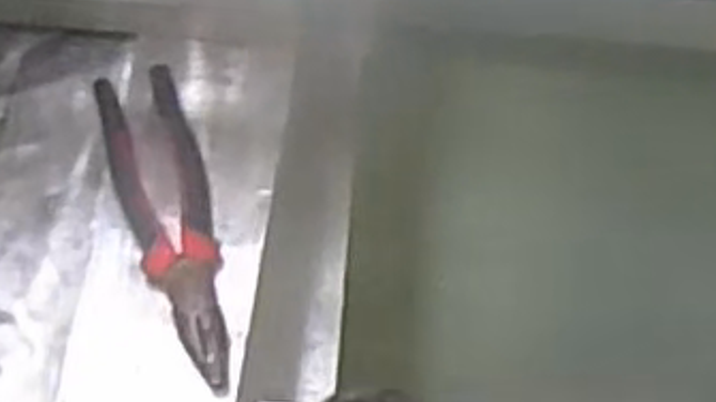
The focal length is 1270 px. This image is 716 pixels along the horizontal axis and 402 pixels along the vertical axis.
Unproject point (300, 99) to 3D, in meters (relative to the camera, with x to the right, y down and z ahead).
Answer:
(-0.039, -0.068, 0.857)

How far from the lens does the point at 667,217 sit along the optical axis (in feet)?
5.018

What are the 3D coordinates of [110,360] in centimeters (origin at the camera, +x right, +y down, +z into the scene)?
(-14.0, 9.0, 71.5)

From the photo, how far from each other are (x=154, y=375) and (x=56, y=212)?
0.124 meters

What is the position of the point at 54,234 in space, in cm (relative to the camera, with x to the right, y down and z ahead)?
(-17.9, 2.0, 75.3)

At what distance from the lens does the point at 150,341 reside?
71.2 centimetres

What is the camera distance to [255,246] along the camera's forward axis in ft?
2.432

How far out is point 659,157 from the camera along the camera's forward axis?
4.979ft

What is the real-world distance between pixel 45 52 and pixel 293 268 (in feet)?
0.716

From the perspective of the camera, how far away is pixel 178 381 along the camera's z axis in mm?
702

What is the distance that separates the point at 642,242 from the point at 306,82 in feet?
2.569

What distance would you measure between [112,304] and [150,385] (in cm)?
5.4

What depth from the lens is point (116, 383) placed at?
70.8 cm

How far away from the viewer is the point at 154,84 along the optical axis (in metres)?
0.776

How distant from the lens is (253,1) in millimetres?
771

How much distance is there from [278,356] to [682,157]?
809 mm

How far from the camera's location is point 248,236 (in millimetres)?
743

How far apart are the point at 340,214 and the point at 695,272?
76.4 cm
